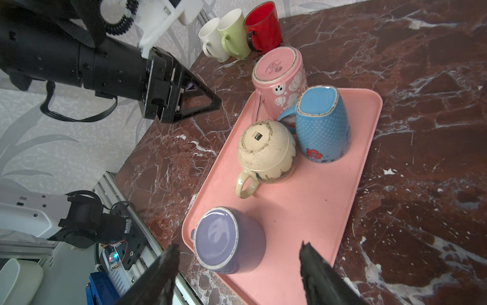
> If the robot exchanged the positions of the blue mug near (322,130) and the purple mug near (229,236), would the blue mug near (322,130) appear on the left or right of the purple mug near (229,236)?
left
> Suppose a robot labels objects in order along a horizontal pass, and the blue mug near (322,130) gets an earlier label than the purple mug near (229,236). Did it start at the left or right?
right
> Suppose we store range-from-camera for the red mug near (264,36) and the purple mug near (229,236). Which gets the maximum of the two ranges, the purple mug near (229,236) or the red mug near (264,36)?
the red mug
